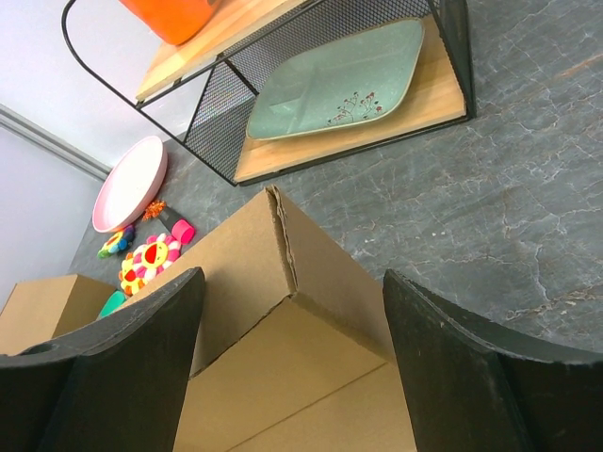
Q1. If only the gripper can be moved, which way, right or left, should it go in the camera image to line up with the orange mug?
A1. left

Q2. To push the orange mug aside, should the gripper travel along the left or right part of the frame?
A2. left

